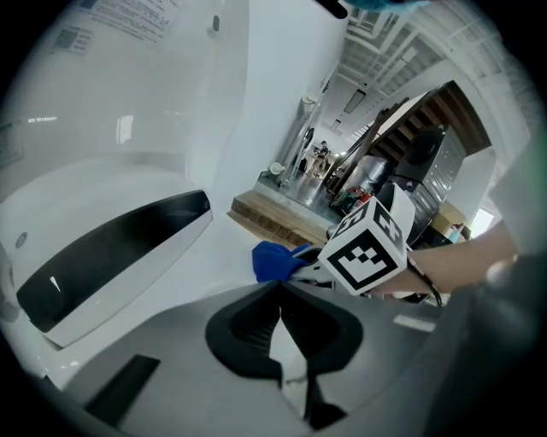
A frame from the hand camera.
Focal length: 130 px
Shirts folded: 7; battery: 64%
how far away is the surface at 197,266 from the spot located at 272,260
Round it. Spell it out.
Twelve centimetres
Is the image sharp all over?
No, it looks soft and blurry in places, especially towards the edges.
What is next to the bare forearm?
The white cube with black-and-white markers is next to the forearm.
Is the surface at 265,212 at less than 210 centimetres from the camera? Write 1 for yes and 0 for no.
1
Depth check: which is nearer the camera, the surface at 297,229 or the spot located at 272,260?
The spot located at 272,260
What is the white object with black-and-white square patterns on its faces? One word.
Cube
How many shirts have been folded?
7 shirts have been folded.
